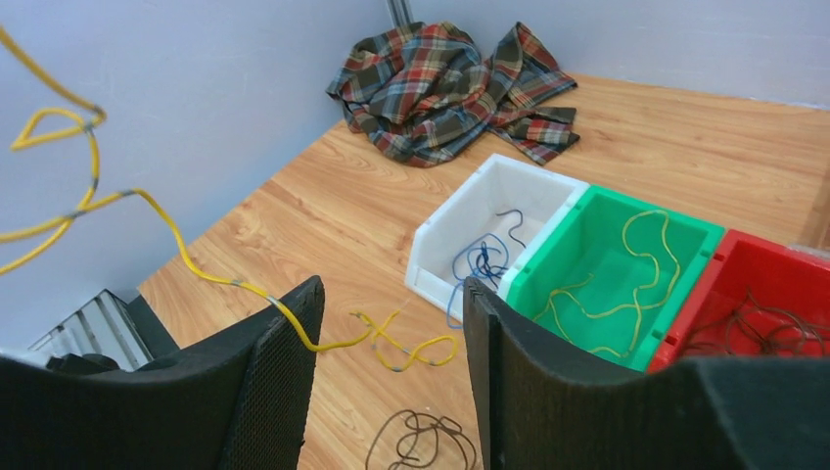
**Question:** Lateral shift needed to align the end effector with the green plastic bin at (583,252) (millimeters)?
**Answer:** Right by 192 mm.

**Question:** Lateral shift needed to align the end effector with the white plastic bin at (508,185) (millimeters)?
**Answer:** Right by 121 mm.

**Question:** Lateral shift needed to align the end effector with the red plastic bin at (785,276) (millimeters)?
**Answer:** Right by 304 mm.

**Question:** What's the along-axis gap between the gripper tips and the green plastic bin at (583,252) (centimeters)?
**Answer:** 19.6 cm.

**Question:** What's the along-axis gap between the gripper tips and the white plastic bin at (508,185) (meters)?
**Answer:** 0.287 m.

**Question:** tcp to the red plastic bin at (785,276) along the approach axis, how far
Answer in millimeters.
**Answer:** 108 mm.

